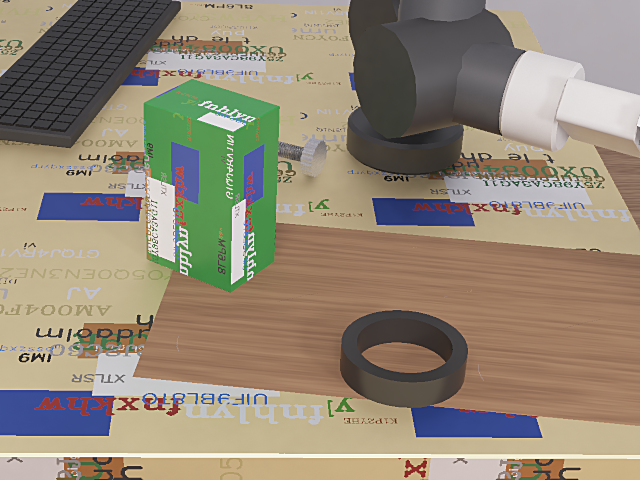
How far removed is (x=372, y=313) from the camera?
1061 millimetres

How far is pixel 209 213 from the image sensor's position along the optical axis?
1.10 m

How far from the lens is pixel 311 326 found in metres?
1.08

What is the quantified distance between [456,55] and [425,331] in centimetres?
22.4

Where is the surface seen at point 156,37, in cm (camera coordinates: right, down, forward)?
(-20.4, -25.3, 162.0)

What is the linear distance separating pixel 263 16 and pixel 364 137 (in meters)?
0.45

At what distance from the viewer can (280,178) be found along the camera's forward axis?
1.31m

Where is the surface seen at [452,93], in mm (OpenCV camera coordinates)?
(106, -117, 1033)

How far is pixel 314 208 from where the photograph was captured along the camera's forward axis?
1.26 m

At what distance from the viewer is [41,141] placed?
4.433 feet

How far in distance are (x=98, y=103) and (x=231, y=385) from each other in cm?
52.2

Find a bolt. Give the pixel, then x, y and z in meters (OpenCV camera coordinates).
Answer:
(306, 155), at (-0.014, -0.085, 1.300)

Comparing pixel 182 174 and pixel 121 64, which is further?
pixel 121 64

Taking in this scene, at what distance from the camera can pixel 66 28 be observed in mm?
1600

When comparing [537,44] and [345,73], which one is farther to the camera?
[537,44]

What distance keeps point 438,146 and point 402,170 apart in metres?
0.04

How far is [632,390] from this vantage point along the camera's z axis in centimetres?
102.6
